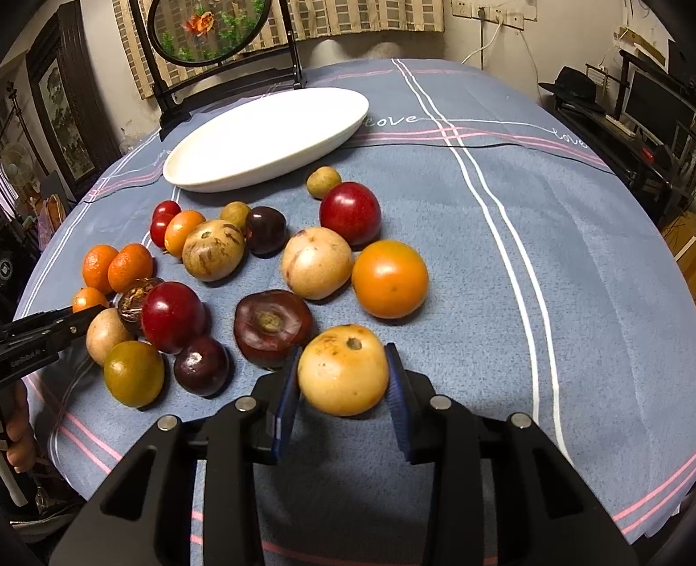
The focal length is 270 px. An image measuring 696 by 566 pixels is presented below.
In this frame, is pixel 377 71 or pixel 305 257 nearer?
pixel 305 257

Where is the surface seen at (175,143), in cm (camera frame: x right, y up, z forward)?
(-31.3, 25.4, 38.0)

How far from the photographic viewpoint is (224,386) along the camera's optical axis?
126 mm

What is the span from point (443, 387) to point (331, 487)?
0.067 m

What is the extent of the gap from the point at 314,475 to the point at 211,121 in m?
0.436

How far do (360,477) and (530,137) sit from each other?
347 mm

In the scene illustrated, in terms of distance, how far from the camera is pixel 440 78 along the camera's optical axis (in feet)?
1.252

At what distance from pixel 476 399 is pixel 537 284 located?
7.9cm

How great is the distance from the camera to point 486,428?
0.066m

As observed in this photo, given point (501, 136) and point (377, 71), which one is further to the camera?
point (377, 71)

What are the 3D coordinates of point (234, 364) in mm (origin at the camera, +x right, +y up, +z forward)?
(-61, -44, 134)

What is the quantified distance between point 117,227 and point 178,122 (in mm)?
446

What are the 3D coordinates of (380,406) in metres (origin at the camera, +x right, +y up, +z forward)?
(0.015, -0.055, 0.114)

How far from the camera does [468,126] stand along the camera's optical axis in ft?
0.828

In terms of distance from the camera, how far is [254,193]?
9.07 inches

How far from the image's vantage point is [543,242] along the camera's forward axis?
0.150 m

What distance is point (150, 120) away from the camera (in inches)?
40.52

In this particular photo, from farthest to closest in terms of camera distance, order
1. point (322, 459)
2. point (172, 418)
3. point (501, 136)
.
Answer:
point (501, 136) > point (322, 459) > point (172, 418)

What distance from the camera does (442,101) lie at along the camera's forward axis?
30.5 centimetres

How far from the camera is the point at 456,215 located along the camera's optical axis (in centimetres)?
17.8

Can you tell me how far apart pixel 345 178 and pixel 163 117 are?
58.5 centimetres

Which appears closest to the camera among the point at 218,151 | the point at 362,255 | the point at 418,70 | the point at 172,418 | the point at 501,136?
the point at 172,418

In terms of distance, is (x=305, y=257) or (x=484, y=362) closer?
(x=484, y=362)
